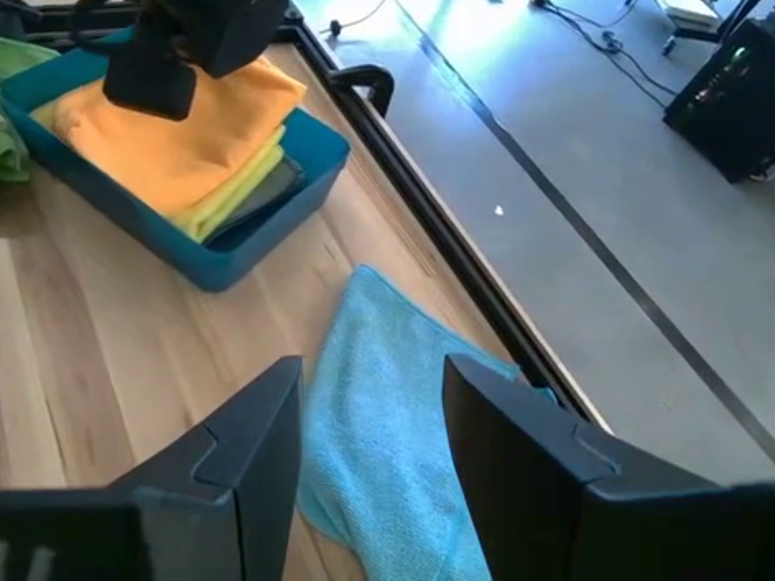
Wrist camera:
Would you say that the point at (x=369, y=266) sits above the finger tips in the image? Yes.
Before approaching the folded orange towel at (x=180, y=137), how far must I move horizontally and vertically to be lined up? Left: 5.4 inches; up: 0.5 inches.
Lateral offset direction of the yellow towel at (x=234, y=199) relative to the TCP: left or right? Left.
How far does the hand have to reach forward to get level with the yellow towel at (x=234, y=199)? 14.8 inches.
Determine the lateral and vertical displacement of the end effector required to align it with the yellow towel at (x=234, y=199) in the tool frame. Left: 3.6 inches; down: 1.5 inches.
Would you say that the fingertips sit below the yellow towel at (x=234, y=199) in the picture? Yes.
